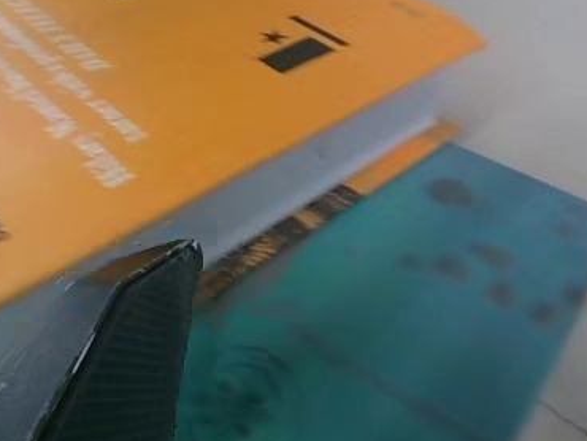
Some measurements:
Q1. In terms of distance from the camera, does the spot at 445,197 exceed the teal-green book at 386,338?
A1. yep

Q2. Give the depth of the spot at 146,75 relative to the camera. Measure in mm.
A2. approx. 167 millimetres

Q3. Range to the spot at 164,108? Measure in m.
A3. approx. 0.156 metres

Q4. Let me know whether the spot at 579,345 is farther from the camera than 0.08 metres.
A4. yep

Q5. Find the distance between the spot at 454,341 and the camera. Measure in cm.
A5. approx. 14.9 centimetres

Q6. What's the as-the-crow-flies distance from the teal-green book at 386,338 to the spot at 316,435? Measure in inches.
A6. approx. 1.2 inches

